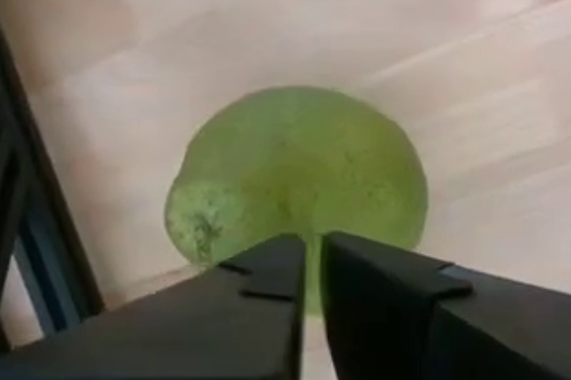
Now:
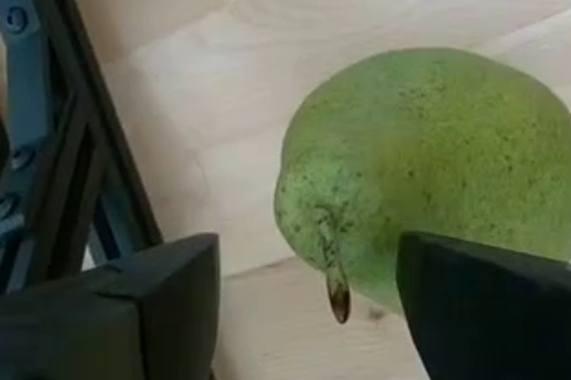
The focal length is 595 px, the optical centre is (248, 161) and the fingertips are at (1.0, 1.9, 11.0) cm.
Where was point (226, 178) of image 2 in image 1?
[138, 192]
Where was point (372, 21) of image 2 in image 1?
[263, 59]
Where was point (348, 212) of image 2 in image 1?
[219, 220]
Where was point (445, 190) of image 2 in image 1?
[299, 202]
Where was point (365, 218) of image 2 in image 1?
[231, 224]
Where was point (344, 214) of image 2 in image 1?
[216, 222]
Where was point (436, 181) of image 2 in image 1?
[292, 195]
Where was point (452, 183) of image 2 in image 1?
[306, 196]
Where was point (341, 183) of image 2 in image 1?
[215, 198]
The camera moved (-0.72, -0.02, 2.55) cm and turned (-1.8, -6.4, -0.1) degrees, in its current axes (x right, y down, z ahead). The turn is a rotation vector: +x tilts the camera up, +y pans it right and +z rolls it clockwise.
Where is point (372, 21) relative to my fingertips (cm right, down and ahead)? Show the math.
In image 1: (263, 59)
Lens distortion: small
With the camera's turn undone = (263, 59) rotated by (1.8, 6.4, 0.1) degrees = (330, 39)
Disparity in x = 330 - 372 = -42 px
Pixels from centre = 330 - 248 = 82 px
Depth = (focal length × move right - pixels from centre × move ahead) / disparity = (595 × (-0.72) - 82 × 2.55) / (-42) = (-428.4 - 209.1) / (-42) = -637.5 / (-42) = 15.2 cm
Right of the camera = (x - centre x) × depth / focal length = (372 - 248) × 15.2 / 595 = 3.2 cm
Down from the camera = (y - centre y) × depth / focal length = (21 - 161) × 15.2 / 595 = -3.6 cm
From the fingertips = (right, down, depth) - fingertips = (3.2, -3.6, 15.2) - (1.0, 1.9, 11.0) = (2.2, -5.5, 4.2) cm
If I closed now, would that point be between the fingertips? no
